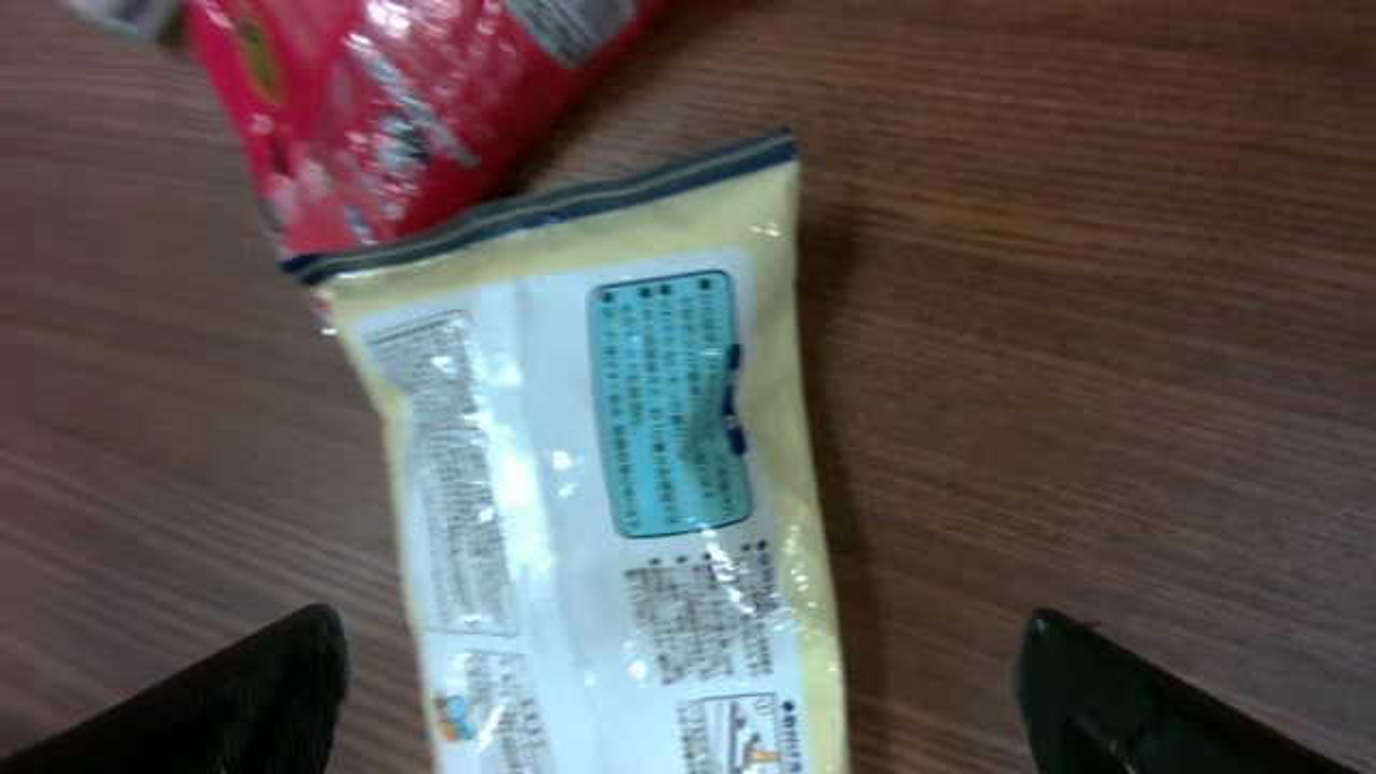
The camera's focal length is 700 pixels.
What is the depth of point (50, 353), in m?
0.27
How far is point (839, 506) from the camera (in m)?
0.18
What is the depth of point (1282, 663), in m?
0.16
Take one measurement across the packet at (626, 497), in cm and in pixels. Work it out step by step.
Actual size: about 11.1 cm
Edges: (400, 554), (809, 452)
Apparent size = sqrt((809 - 400)^2 + (554 - 452)^2) = 422 px
